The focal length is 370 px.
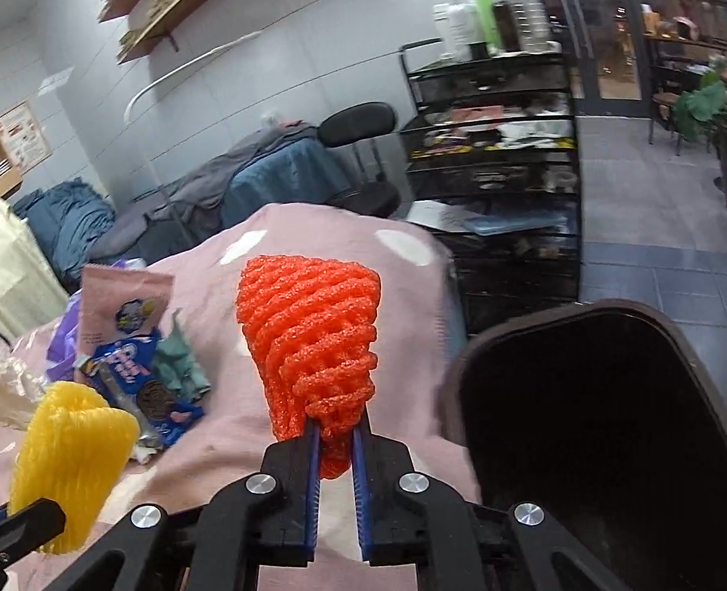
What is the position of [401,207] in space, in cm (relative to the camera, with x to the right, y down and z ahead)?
(14.6, -33.1, 136.7)

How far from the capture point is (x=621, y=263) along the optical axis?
1252 millimetres

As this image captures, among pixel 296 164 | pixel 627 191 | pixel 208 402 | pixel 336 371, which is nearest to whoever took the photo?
pixel 336 371

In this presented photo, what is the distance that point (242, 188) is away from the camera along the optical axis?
1.015 meters

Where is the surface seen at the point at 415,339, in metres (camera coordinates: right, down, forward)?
(0.041, 0.035, 0.294)

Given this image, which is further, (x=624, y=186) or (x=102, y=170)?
(x=102, y=170)

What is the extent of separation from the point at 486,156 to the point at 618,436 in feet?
1.637

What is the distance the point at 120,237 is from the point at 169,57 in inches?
38.74

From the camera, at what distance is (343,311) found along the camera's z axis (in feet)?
0.353

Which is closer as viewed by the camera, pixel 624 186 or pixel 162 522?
pixel 162 522

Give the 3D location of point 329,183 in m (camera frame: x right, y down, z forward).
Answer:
(-0.117, -0.406, 1.313)

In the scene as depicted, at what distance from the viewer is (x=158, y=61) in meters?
1.473

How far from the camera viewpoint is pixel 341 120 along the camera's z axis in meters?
1.264

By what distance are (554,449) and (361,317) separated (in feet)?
1.260

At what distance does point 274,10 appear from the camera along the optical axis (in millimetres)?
1118

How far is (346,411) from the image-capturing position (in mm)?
102

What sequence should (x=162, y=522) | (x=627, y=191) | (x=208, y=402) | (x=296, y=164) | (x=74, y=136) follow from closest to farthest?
1. (x=162, y=522)
2. (x=208, y=402)
3. (x=296, y=164)
4. (x=627, y=191)
5. (x=74, y=136)

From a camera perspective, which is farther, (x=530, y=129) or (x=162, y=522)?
(x=530, y=129)

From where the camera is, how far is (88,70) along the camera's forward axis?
5.508 feet

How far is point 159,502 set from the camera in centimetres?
17.5

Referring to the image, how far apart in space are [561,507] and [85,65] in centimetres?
313.0

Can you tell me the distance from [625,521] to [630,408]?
164 millimetres

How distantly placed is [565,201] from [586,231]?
110.5cm
